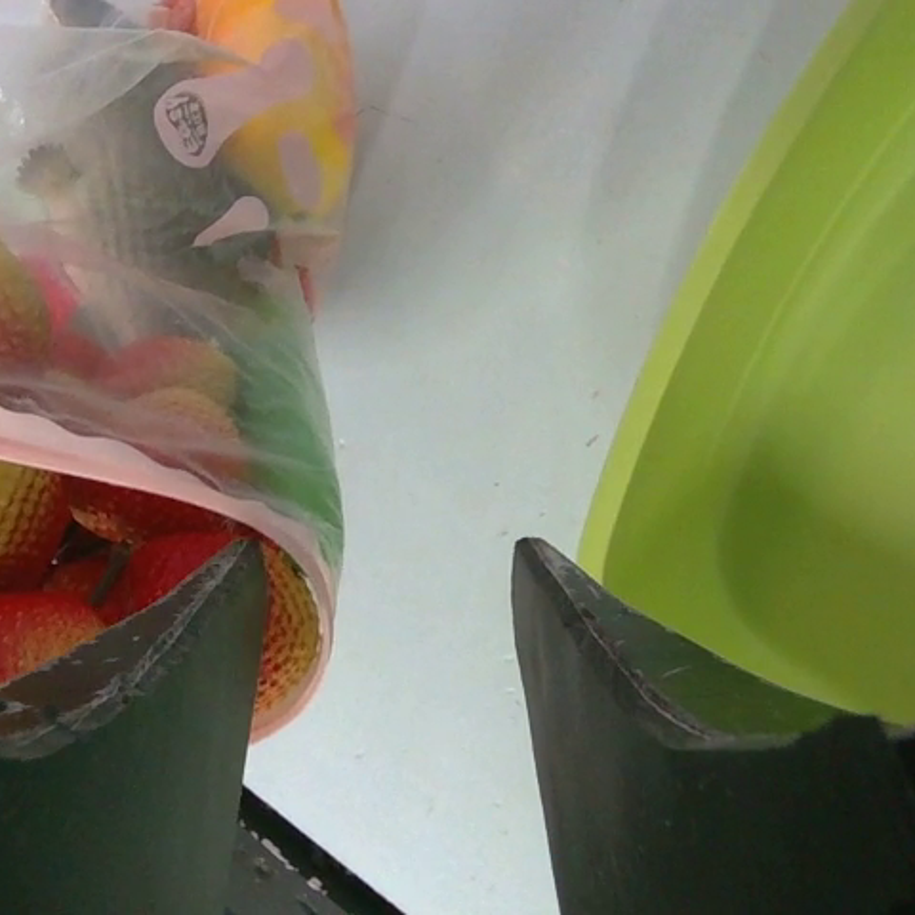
Q1. sideways move needed to align with the lime-green tub at column 893, row 515?
A1. Measured sideways from the fingers, the position of the lime-green tub at column 893, row 515 is 16.2 centimetres right.

